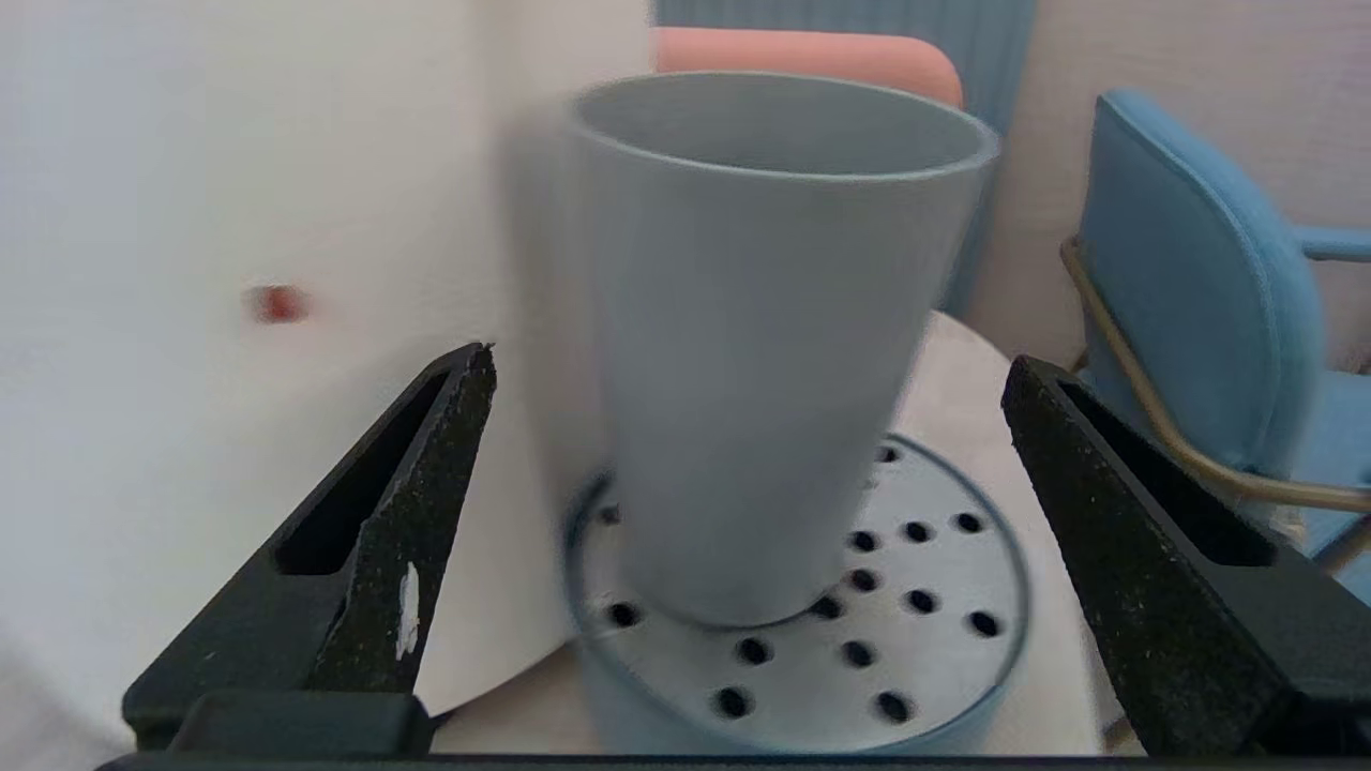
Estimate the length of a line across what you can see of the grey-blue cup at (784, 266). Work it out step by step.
Real span ~ 13.2 cm
Opposite edges: (784, 75), (784, 617)
Span in pixels = 617 - 75 = 542 px
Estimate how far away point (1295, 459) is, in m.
0.51
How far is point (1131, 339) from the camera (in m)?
0.68
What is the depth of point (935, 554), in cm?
20.0
